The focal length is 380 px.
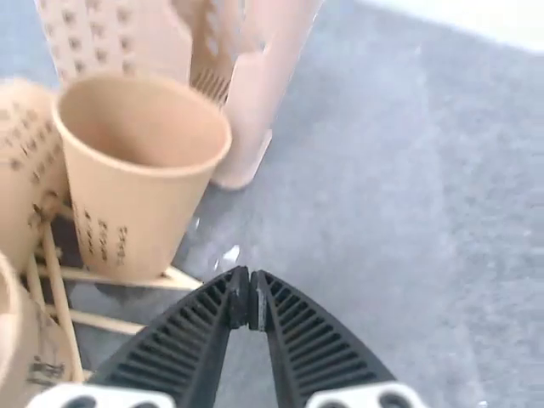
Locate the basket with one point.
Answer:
[213,59]

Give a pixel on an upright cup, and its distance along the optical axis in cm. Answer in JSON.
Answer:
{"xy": [140, 174], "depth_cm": 14.6}

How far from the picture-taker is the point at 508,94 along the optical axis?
43.9 centimetres

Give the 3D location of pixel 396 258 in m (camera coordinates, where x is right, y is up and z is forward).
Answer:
(0.087, -0.041, 0.290)

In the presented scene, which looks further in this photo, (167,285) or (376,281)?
(376,281)

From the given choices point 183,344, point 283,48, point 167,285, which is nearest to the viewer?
point 183,344

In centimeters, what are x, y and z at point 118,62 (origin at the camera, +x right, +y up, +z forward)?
(-8.7, 7.6, 20.7)

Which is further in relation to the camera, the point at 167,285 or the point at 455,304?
the point at 455,304

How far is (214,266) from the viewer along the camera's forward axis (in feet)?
0.811

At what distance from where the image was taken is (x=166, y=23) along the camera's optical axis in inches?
7.07

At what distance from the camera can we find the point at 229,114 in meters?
0.221

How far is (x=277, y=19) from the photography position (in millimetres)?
165

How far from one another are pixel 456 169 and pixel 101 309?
31.1 centimetres

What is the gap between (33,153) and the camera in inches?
7.10

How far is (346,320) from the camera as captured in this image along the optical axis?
0.255 meters

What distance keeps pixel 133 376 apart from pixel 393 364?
0.212m

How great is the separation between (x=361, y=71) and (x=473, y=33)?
0.679 ft

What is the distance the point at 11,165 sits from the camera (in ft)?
0.561

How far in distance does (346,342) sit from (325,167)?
0.756 ft
